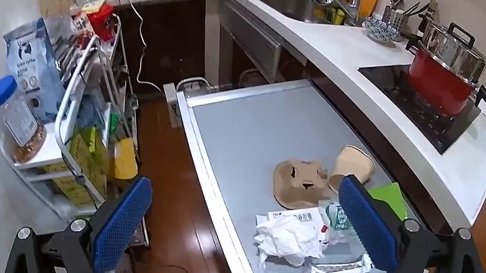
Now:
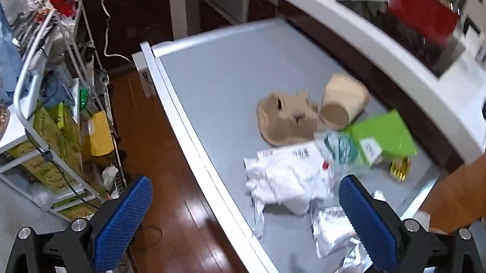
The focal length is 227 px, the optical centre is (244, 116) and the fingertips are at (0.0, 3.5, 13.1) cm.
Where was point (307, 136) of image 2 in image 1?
[313, 202]
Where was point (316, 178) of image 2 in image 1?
[313, 241]
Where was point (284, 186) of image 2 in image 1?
[285, 245]
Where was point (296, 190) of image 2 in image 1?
[294, 250]
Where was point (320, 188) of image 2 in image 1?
[314, 248]
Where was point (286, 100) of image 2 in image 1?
[299, 169]
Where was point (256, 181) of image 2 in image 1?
[264, 236]
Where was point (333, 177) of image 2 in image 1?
[328, 240]
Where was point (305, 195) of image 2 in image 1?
[301, 254]
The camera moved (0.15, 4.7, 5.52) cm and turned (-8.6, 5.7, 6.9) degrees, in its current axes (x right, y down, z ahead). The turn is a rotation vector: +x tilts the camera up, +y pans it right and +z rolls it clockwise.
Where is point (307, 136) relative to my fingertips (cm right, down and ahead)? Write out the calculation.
Same point in image 1: (313, 202)
Lens distortion: too large to triangulate
Estimated depth ~ 33.3 cm
Right of the camera ~ 9.6 cm
Down from the camera ~ 3.0 cm
Offset = (right, down, depth) - fingertips = (9.6, 3.0, 33.3) - (0.0, 3.5, 13.1) = (9.6, -0.5, 20.2) cm
Between the fingers? no
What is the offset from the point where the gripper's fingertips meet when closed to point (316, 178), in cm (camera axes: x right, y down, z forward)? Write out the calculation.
Same point in image 1: (313, 241)
Lens distortion: too large to triangulate
Estimated depth ~ 24.0 cm
Right of the camera ~ 8.2 cm
Down from the camera ~ 7.1 cm
Offset = (right, down, depth) - fingertips = (8.2, 7.1, 24.0) - (0.0, 3.5, 13.1) = (8.2, 3.6, 10.9) cm
Between the fingers? no
